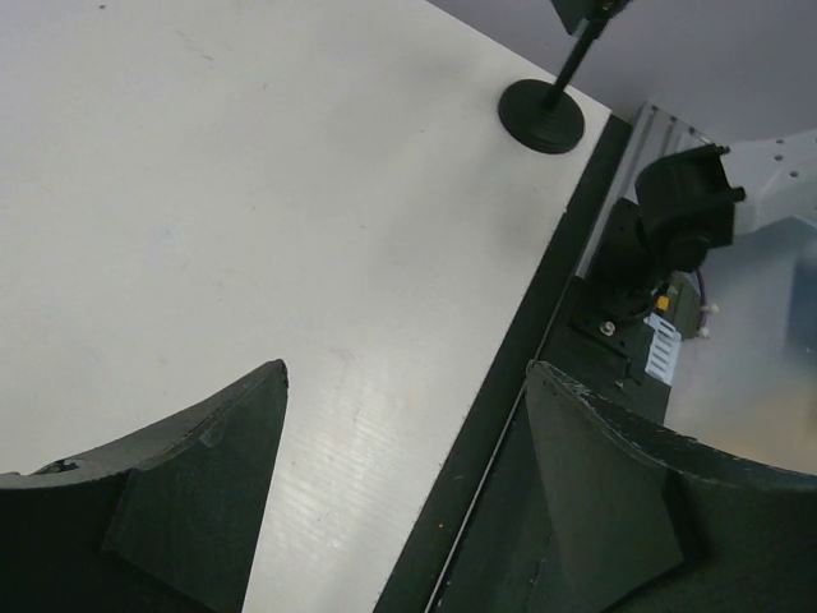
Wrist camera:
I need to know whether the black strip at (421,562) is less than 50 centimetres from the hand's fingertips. yes
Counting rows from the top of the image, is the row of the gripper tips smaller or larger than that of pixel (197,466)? smaller
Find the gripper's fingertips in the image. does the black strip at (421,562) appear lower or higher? lower
